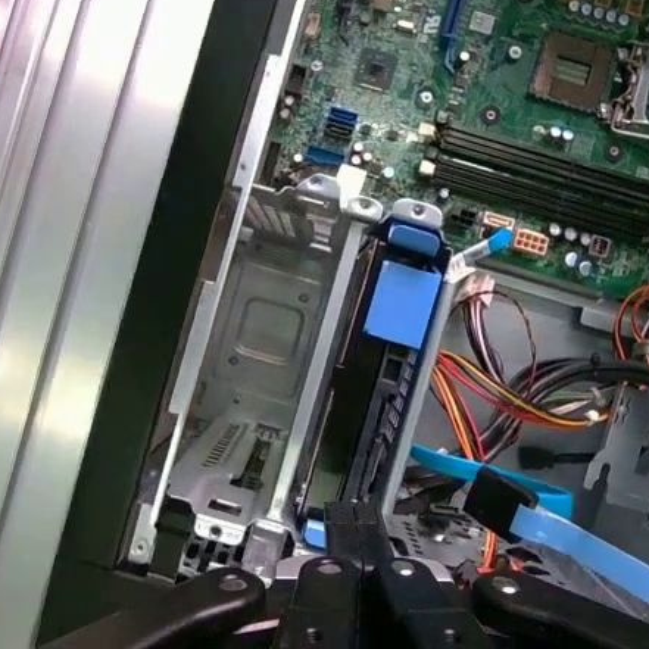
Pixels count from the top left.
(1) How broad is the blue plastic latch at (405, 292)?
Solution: 21 millimeters
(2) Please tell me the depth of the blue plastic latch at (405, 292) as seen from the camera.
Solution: 198 millimeters
